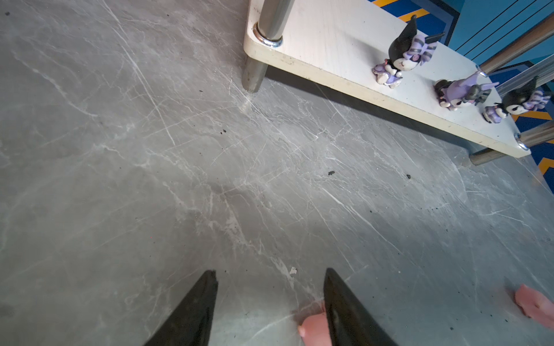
Work out how far the pig at (313,329) is from the camera's viewpoint. Give it in m. Roughly is fine. Answer in a sentence. -> The estimated depth of the pig at (313,329) from the camera is 0.15 metres.
If I'm looking through this camera, how far away is point (260,299)? Give it in m. Roughly is fine. Answer in a sentence. -> Point (260,299) has a depth from the camera of 0.16 metres.
Point (202,164) is how far from the camera? Give it in m. Roughly is fine. Answer in a sentence. -> Relative to the camera, point (202,164) sits at a depth of 0.19 metres.
Please verify whether the lens is less than 0.1 metres from point (336,55). -> No
How far would I have to move to get from point (424,314) to the pig at (313,329) in a straight line? Give it in m. Roughly is fine. Answer in a sentence. -> Measured point to point, point (424,314) and the pig at (313,329) are 0.16 metres apart.
distance camera point (290,300)
Give it in m. Roughly is fine. Answer in a sentence. -> By my estimate, point (290,300) is 0.17 metres from the camera.
